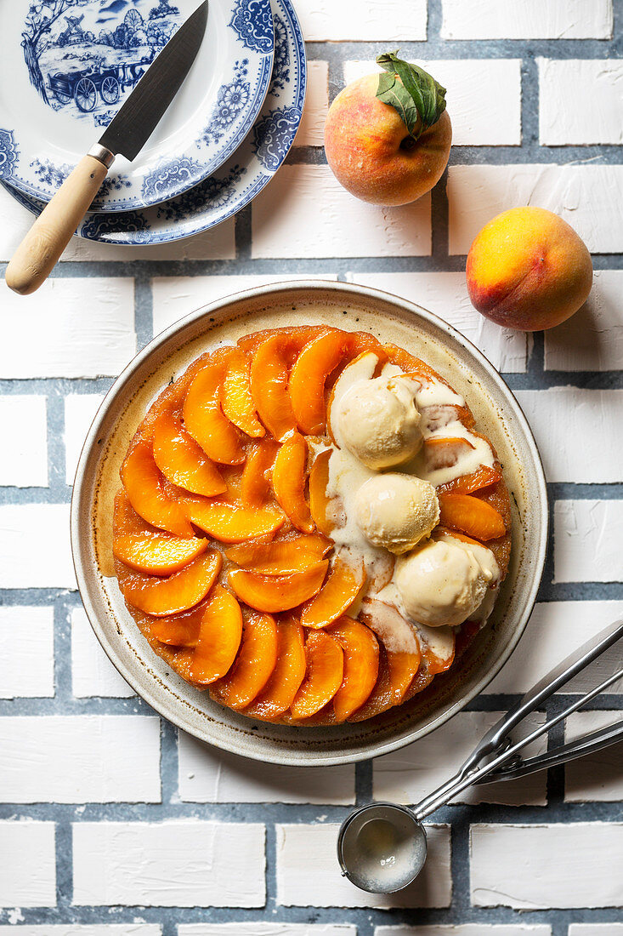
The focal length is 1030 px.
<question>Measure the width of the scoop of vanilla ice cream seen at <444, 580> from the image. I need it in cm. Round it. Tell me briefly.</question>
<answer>Around 6 centimeters, I'd say.</answer>
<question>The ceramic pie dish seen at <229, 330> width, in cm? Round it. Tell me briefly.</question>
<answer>Probably around 30 centimeters.</answer>
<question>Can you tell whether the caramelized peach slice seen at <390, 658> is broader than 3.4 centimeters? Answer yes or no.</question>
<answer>no</answer>
